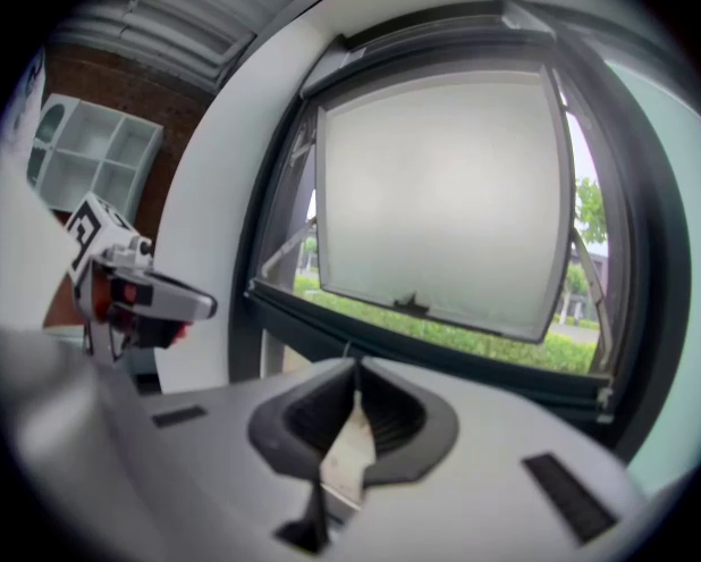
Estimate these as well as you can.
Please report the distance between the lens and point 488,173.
Roughly 323mm
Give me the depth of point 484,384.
Roughly 168mm
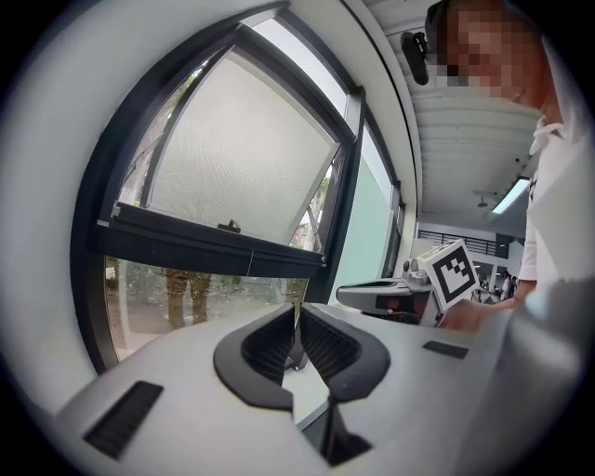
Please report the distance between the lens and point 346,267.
Roughly 1110mm
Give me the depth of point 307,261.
Roughly 622mm
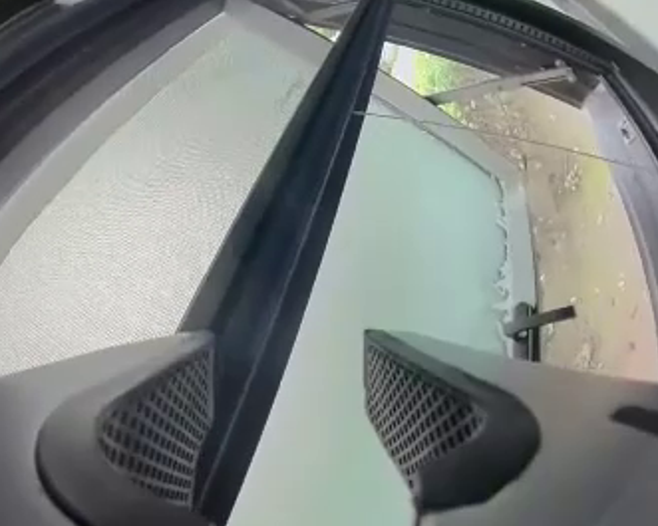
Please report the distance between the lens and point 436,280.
Roughly 470mm
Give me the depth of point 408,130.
Roughly 576mm
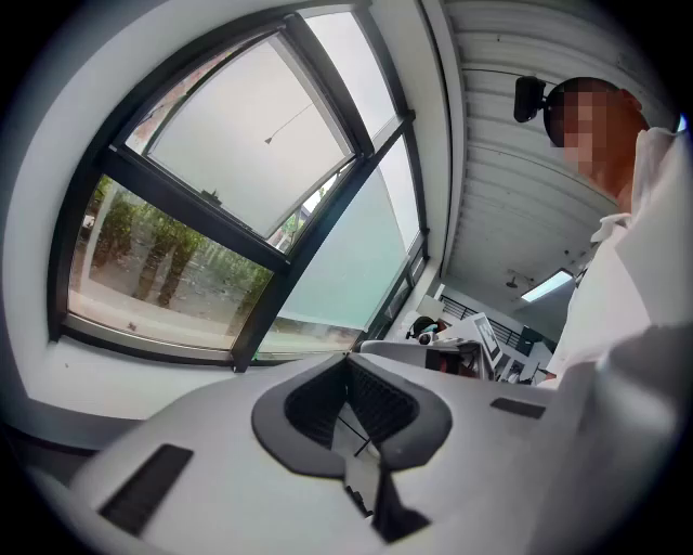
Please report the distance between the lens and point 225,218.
Roughly 508mm
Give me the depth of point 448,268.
Roughly 3569mm
